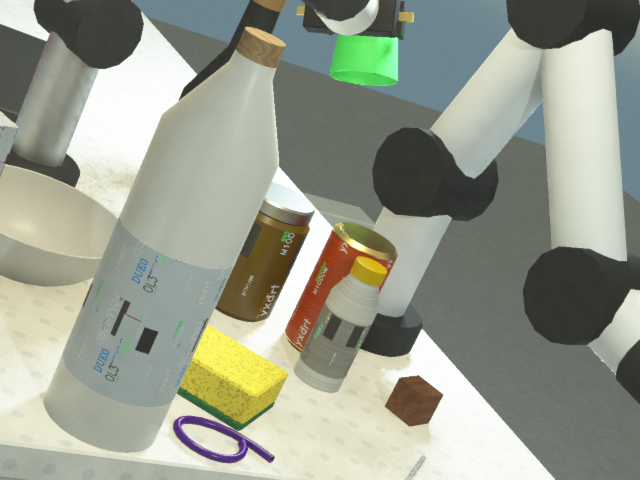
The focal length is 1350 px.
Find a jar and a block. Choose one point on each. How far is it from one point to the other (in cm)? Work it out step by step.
Jar: pixel (267, 255), depth ≈ 124.5 cm
Block: pixel (414, 400), depth ≈ 121.7 cm
Offset across the image ≈ 18.7 cm
Depth offset = 124.5 - 121.7 = 2.8 cm
Total distance = √(offset across the image² + depth offset²) = √(18.7² + 2.8²) = 18.9 cm
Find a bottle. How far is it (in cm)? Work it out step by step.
Position in the image: (341, 327)
Edge pixels: (311, 386), (374, 261)
Apparent size = √((374 - 311)² + (386 - 261)²) = 140 px
Real size ≈ 12.5 cm
Depth = focal length × real size / apparent size = 1350 × 12.5 / 140 = 120.5 cm
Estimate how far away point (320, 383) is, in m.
1.205
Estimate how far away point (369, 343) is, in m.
1.332
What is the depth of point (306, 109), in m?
5.651
